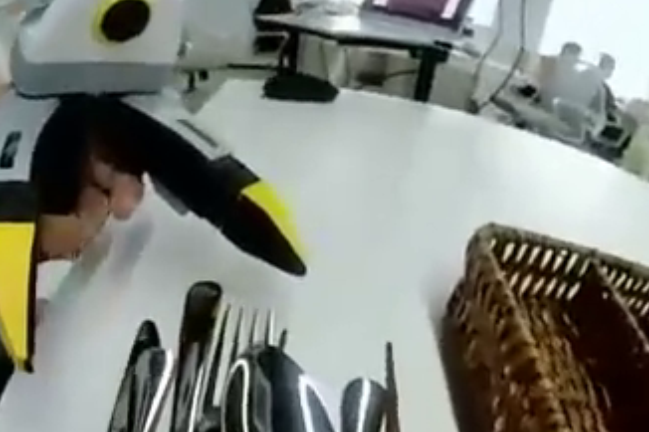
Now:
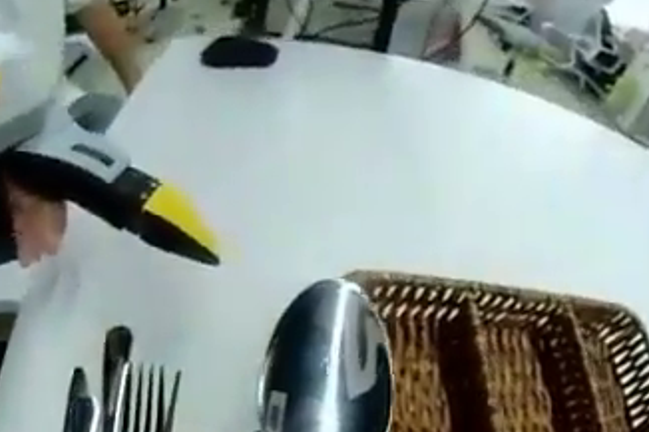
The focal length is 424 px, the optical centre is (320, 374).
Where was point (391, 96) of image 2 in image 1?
[448, 135]
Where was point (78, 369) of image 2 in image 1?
[149, 322]
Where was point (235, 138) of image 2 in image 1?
[312, 150]
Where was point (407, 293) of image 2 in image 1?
[534, 258]
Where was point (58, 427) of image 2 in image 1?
[112, 388]
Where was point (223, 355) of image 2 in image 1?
[338, 320]
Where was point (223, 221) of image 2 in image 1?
[316, 208]
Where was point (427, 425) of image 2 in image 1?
[576, 397]
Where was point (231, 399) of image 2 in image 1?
[354, 364]
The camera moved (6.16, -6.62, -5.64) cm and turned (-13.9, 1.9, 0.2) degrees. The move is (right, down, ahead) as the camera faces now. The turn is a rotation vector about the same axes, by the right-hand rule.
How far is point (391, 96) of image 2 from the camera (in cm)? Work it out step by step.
Match in image 1: (448, 135)
Lens distortion: too large to triangulate
Depth by eye ≈ 43.8 cm
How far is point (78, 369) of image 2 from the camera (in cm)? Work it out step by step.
Match in image 1: (149, 322)
Lens distortion: too large to triangulate
Depth by eye ≈ 23.6 cm
